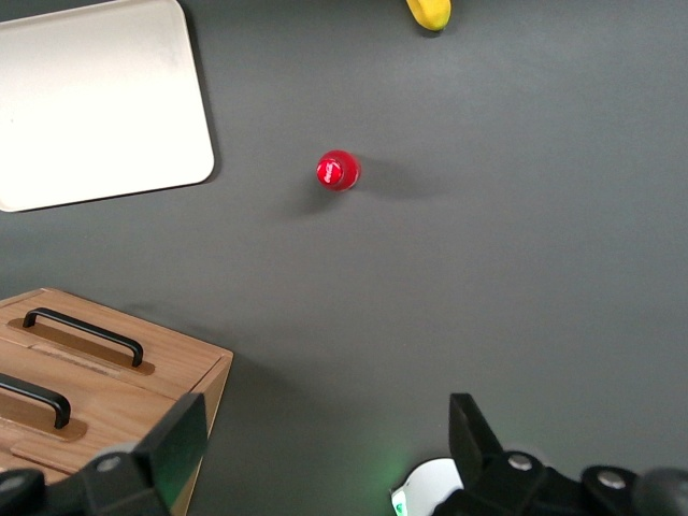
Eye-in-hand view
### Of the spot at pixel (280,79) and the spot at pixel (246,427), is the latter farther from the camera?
yep

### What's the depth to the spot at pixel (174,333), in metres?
around 0.694 m

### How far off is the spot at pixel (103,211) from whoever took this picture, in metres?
around 0.664 m

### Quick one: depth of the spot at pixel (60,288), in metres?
around 0.697 m

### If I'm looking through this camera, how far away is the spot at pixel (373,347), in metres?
around 0.681 m

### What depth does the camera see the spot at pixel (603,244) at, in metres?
around 0.618 m

